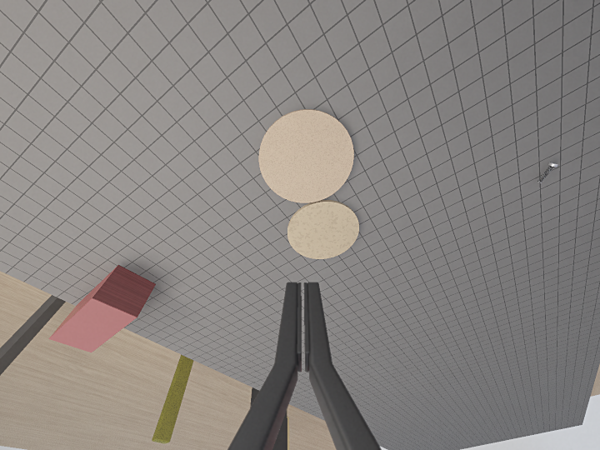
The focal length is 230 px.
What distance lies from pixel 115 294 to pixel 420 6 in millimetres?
397

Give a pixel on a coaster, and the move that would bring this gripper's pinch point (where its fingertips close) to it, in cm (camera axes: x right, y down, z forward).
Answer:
(306,156), offset (0.5, -9.2, 13.0)

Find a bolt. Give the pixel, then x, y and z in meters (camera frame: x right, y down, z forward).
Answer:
(547, 171), at (0.261, -0.057, 0.247)

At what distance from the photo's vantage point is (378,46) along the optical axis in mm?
180

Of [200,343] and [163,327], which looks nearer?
[163,327]

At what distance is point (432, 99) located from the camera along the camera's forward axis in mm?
205

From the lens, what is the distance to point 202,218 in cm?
26.2

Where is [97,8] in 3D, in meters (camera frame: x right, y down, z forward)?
(-0.138, -0.147, 0.159)

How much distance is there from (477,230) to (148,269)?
42.2 cm

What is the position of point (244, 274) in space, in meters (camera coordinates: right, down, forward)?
(-0.075, 0.067, 0.317)

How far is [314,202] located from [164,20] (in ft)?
0.61

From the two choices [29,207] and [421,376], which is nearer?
[29,207]

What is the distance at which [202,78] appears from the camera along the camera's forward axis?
18.6 centimetres

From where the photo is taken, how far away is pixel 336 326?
15.92 inches

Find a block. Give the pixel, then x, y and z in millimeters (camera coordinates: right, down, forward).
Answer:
[105,310], at (-220, 97, 266)

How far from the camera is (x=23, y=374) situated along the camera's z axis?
5.493ft

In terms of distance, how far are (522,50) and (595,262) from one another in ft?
1.19

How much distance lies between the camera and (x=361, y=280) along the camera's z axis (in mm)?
338

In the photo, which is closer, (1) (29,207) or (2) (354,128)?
(2) (354,128)

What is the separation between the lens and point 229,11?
0.538ft
